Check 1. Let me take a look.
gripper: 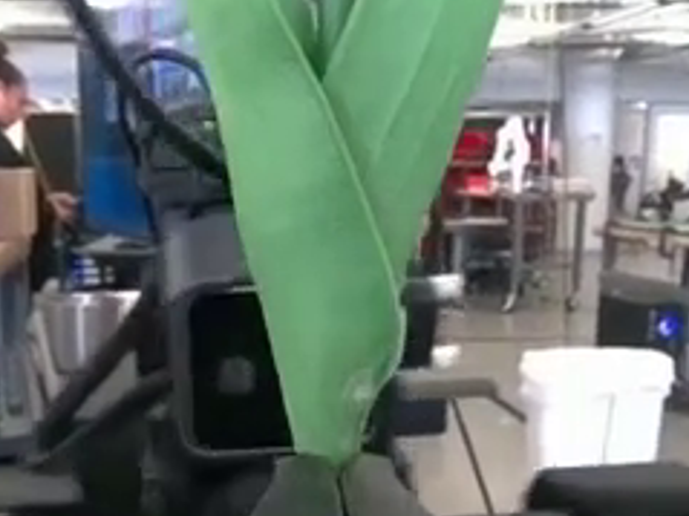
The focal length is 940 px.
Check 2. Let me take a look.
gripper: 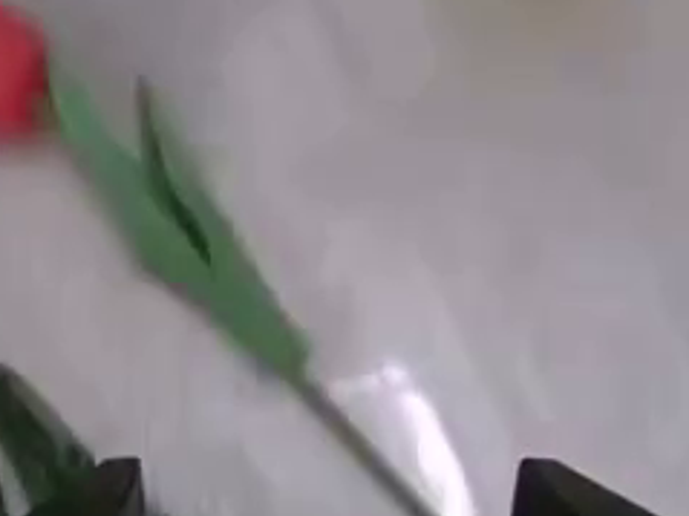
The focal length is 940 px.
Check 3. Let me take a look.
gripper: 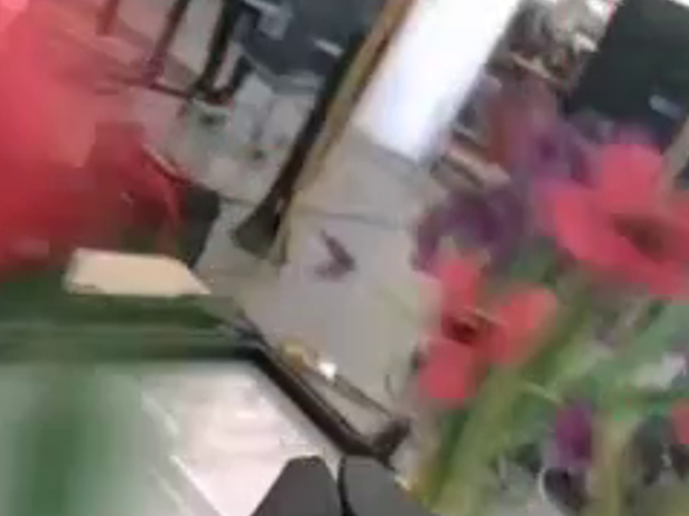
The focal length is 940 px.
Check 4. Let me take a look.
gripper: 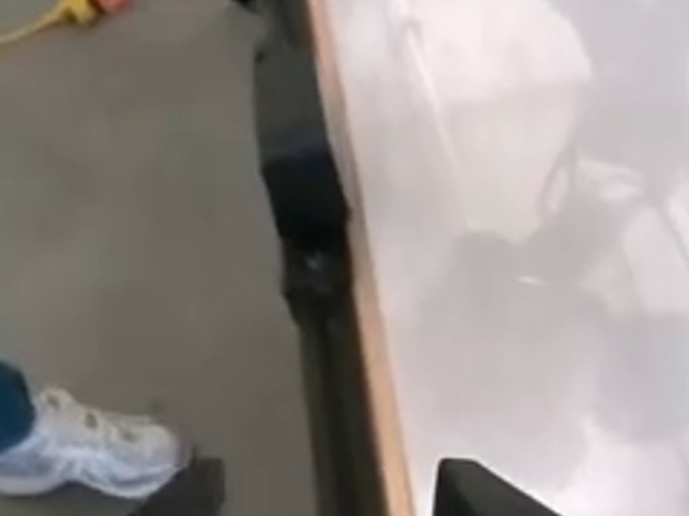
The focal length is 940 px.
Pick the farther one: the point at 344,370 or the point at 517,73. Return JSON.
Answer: {"value": "point at 517,73"}
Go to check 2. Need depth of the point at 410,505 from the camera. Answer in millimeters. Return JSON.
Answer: {"value_mm": 258}
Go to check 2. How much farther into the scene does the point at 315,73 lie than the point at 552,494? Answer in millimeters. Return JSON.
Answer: {"value_mm": 208}
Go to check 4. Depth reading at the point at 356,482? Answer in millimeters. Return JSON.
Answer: {"value_mm": 287}
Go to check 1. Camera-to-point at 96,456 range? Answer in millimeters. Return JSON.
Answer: {"value_mm": 819}
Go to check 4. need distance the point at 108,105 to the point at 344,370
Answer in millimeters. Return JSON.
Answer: {"value_mm": 1446}
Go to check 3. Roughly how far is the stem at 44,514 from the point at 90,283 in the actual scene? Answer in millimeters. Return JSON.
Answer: {"value_mm": 323}
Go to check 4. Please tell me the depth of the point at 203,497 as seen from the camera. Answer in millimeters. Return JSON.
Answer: {"value_mm": 89}
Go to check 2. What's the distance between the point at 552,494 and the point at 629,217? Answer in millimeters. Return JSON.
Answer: {"value_mm": 211}
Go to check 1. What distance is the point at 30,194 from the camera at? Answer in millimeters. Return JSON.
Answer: {"value_mm": 2511}
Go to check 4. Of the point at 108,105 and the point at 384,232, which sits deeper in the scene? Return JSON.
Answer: {"value": "point at 108,105"}
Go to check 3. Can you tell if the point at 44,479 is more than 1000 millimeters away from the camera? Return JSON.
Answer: {"value": false}
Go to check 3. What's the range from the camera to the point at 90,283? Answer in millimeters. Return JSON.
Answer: {"value_mm": 823}
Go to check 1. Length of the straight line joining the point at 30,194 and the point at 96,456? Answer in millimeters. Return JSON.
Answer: {"value_mm": 1842}
